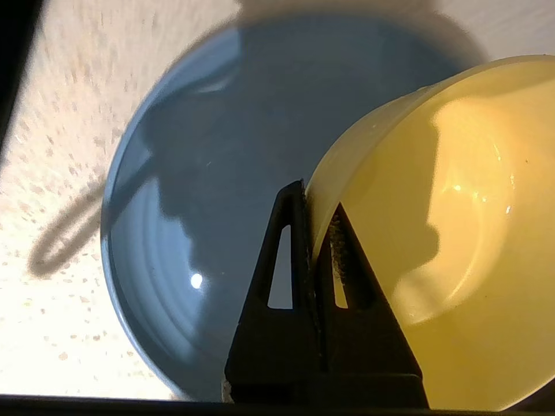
### Would pixel (x=103, y=110) be more than 0.1 meters from the camera in this shot?
Yes.

### Order pixel (x=511, y=29) and pixel (x=14, y=66) by distance to the camera: which is closest?
Pixel (x=14, y=66) is the nearer one.

### Quick sanity check: pixel (x=540, y=220) more than 0.3 meters out from the camera?
No.

### Is the camera more than 0.08 meters away from pixel (x=157, y=364)?
Yes.

### Is the gap between the camera and pixel (x=150, y=188) smaller than 0.4 meters?
Yes.

### I want to know how far pixel (x=230, y=205) is from the camera.
Looks like 0.185 meters.

### Determine the distance from pixel (x=157, y=364) to pixel (x=14, y=66).
Around 0.154 meters.

### If you measured straight from pixel (x=511, y=29) to pixel (x=540, y=220) with a ruler, what would you get?
Around 0.108 meters, point to point.

